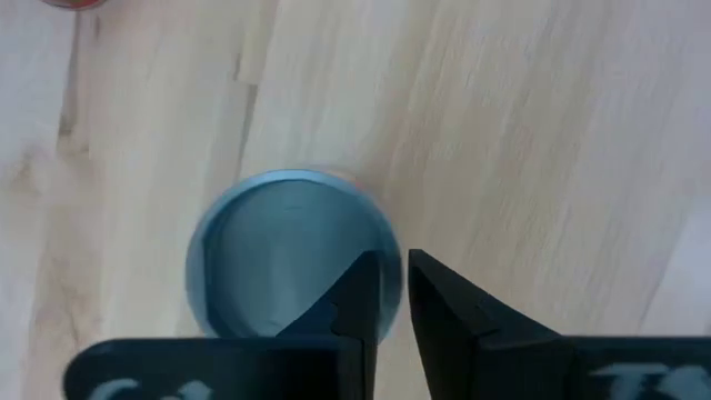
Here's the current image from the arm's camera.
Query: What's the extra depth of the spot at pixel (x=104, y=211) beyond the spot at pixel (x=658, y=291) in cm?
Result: about 4 cm
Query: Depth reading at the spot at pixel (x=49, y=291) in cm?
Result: about 22 cm
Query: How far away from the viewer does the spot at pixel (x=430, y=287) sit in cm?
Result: about 8 cm
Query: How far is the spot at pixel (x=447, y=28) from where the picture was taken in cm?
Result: about 17 cm
